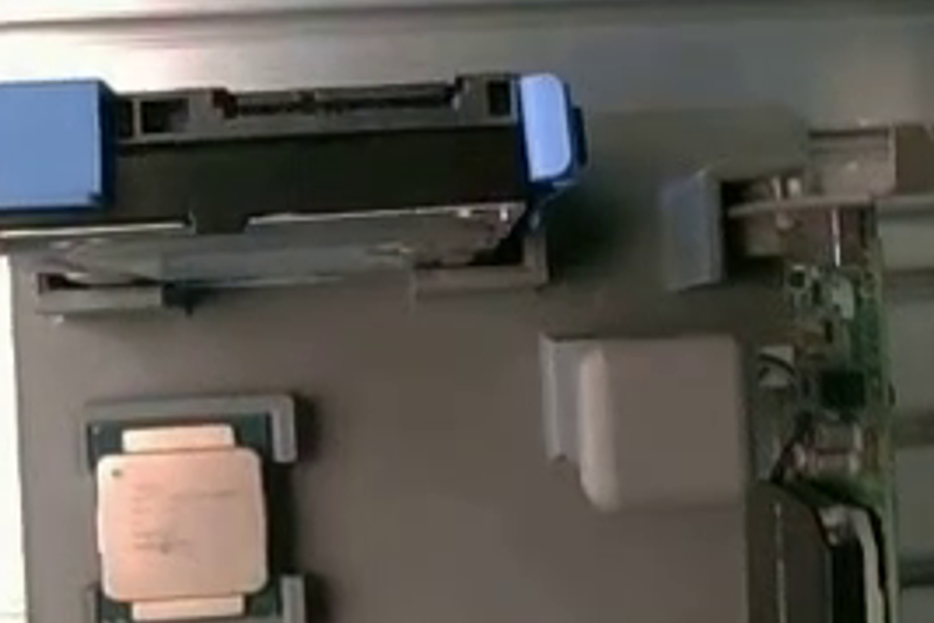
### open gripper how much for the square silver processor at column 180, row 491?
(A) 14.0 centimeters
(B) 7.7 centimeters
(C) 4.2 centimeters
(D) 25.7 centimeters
C

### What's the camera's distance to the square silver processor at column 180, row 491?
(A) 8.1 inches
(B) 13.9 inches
B

